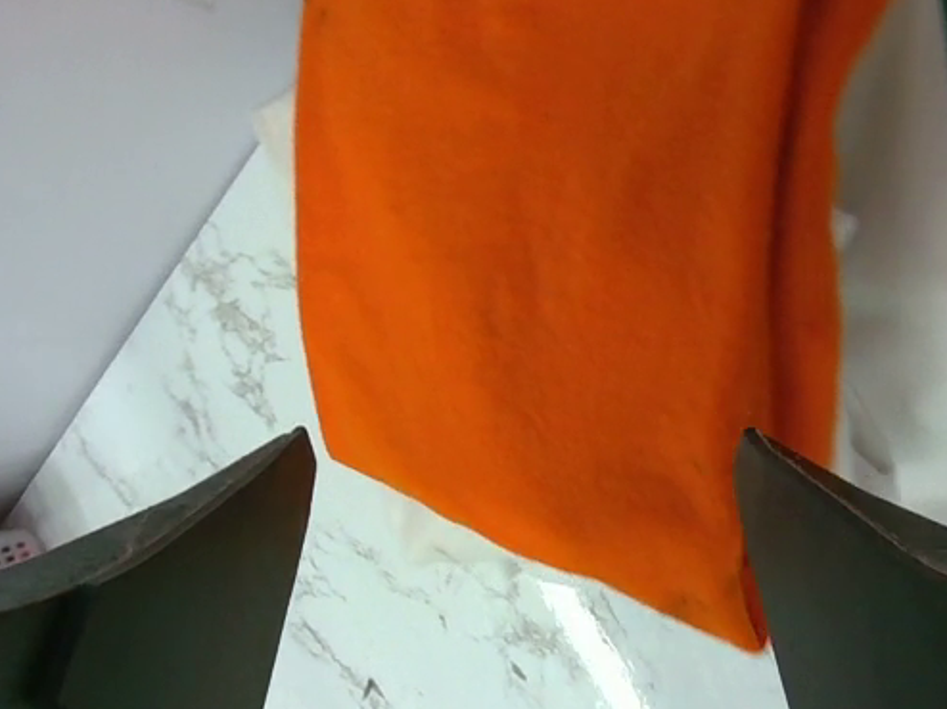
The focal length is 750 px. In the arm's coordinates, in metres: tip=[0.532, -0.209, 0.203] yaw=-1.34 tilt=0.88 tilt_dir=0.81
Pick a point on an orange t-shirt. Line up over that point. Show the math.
Orange t-shirt: at (568, 94)
Spot straight below the gripper: (641, 403)
Gap right in the picture ≈ -0.028 m
Gap up in the picture ≈ 0.082 m
Picture right, in the arm's axes = (cos(yaw), sin(yaw)) = (cos(-1.34), sin(-1.34)) = (0.229, -0.973)
Picture up, in the arm's axes = (-sin(yaw), cos(yaw)) = (0.973, 0.229)
Move = gap right × picture right + gap up × picture up = -0.028 × (0.229, -0.973) + 0.082 × (0.973, 0.229) = (0.073, 0.046) m
Goal = tip + move = (0.532, -0.209) + (0.073, 0.046) = (0.605, -0.163) m
Length of the move = √(0.073² + 0.046²) = 0.086 m
Lined up before moving (within 0.02 m)? 0.086 ≥ 0.02, so no
